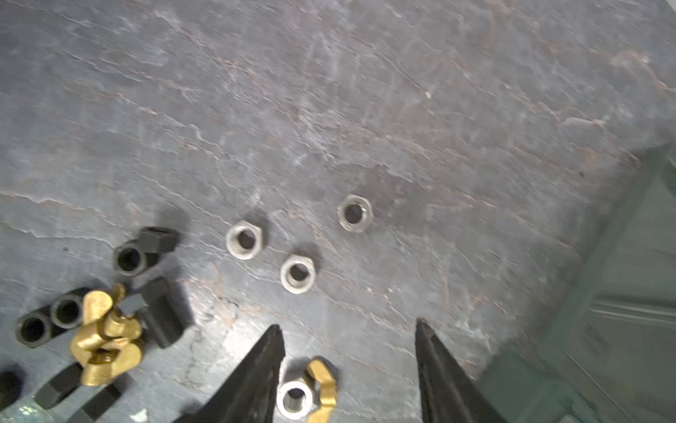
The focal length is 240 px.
What is the depth value of the hex nut located at (355, 212)? No need to be exact.
About 178 millimeters.
What is the depth value of the silver nut located at (245, 234)? No need to be exact.
About 173 millimeters.
Gripper-to-hex nut located at (355, 212) alignment offset, please. No need to be exact.
4 millimeters to the right and 4 millimeters up.
Should the end effector go left or right so it's aligned with the silver nut located at (245, 234)?
Left.
